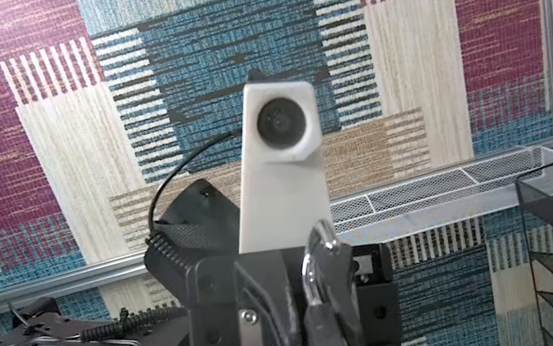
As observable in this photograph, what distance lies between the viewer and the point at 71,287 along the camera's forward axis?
2.427 feet

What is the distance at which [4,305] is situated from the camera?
0.751m

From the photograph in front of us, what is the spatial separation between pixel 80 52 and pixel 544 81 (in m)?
0.718

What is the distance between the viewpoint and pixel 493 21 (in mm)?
658

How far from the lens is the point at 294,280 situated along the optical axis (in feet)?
0.642

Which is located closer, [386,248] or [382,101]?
[386,248]

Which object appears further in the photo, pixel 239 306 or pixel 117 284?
pixel 117 284

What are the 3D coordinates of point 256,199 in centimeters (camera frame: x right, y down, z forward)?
(-0.8, 1.3, 21.1)

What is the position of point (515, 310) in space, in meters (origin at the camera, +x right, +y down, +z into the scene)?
(0.457, 0.244, 0.742)

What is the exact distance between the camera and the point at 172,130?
706 millimetres

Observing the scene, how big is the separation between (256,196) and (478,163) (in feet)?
1.906

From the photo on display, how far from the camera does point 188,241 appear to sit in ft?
0.892

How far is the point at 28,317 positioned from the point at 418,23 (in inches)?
24.05

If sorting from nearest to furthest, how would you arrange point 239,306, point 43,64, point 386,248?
point 239,306 → point 386,248 → point 43,64

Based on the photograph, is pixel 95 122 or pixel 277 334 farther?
pixel 95 122

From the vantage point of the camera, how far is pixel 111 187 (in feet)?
2.380

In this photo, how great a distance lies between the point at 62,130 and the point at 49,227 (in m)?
0.152

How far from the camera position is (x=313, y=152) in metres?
0.197

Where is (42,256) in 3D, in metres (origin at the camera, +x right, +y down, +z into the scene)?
(-0.377, 0.134, 0.751)

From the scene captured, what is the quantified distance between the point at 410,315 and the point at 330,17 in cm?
49.9

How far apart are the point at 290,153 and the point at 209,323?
8.2 centimetres

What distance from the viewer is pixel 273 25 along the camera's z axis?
0.672 metres

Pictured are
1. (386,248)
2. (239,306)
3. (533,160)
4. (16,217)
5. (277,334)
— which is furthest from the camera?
(16,217)
